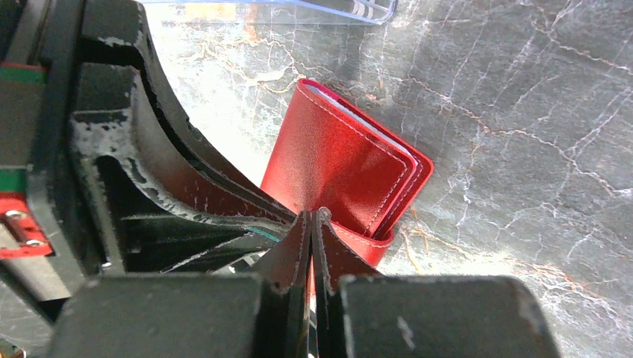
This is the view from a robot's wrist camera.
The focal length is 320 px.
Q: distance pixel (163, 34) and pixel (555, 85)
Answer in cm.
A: Roughly 25.0 centimeters.
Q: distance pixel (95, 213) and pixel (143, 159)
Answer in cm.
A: Roughly 1.9 centimeters.
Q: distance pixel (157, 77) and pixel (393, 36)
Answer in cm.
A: Roughly 10.0 centimeters.
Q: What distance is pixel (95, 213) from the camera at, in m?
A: I'd say 0.069 meters.
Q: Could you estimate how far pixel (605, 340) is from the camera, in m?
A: The camera is 0.121 meters from pixel (605, 340).
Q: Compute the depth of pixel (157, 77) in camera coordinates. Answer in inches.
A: I'd say 3.4 inches.
